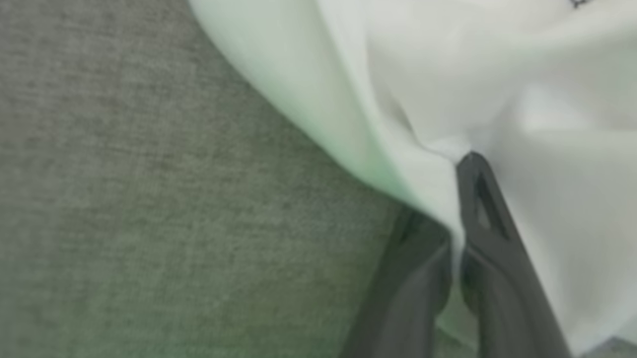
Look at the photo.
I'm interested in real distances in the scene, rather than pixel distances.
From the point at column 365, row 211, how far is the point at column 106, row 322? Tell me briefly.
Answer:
Looks like 49 millimeters.
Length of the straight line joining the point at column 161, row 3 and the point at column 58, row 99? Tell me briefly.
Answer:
Just about 25 millimeters.
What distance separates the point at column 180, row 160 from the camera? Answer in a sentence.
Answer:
Its depth is about 99 millimeters.
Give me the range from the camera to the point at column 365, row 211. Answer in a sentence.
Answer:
It's about 98 millimeters away.
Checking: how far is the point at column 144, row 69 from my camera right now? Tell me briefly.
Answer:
Looks like 98 millimeters.
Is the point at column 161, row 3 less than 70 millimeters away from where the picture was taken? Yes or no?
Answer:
No
